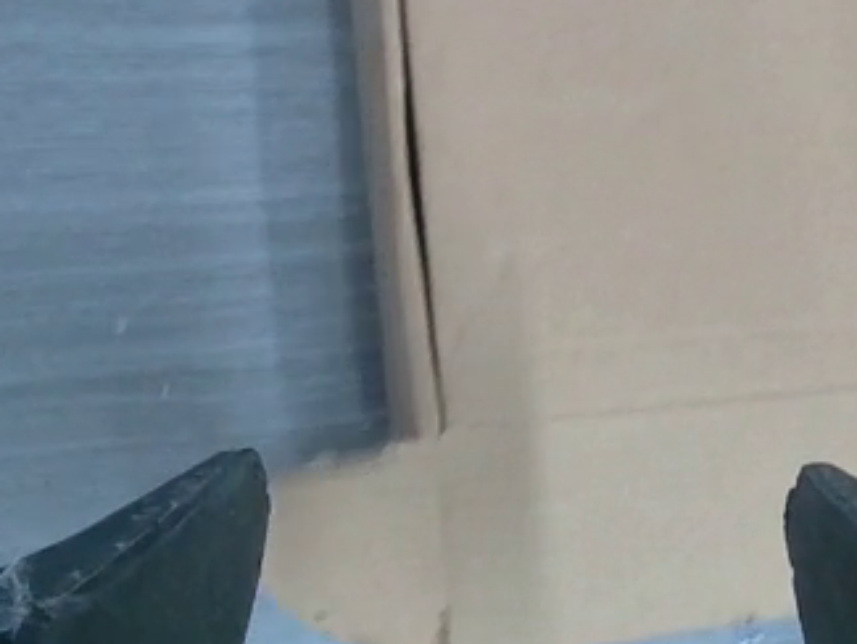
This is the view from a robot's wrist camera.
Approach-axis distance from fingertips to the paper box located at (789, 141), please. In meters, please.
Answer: Roughly 0.141 meters.
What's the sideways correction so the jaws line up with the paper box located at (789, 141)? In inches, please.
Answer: It comes to 2.8 inches to the right.
